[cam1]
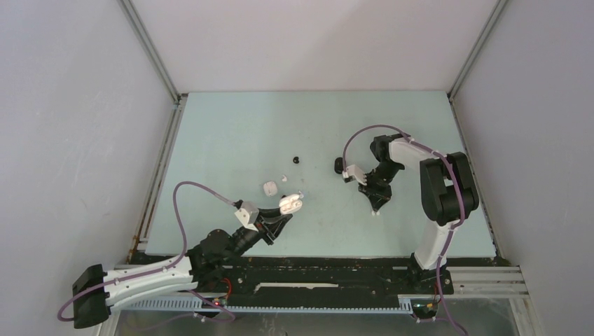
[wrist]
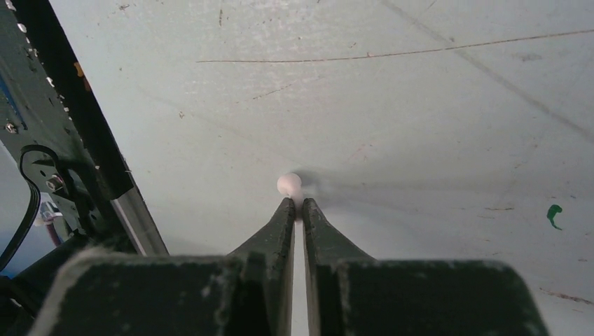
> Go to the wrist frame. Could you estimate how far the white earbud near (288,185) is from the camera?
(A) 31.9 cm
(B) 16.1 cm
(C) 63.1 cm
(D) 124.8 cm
(B)
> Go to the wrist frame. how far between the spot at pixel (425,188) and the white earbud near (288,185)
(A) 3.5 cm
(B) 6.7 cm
(B)
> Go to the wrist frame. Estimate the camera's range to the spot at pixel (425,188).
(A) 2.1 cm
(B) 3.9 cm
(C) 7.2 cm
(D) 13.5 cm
(D)
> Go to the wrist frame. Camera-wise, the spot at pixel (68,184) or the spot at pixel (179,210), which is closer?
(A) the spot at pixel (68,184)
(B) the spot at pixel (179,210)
(B)
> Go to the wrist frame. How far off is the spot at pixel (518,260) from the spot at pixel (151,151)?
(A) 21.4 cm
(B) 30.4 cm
(A)
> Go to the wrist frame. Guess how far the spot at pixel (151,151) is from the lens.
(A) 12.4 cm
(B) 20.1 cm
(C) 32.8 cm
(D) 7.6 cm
(B)
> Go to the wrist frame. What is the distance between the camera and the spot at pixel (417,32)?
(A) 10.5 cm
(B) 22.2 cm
(A)
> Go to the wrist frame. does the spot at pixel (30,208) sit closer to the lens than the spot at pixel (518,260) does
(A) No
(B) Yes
(A)
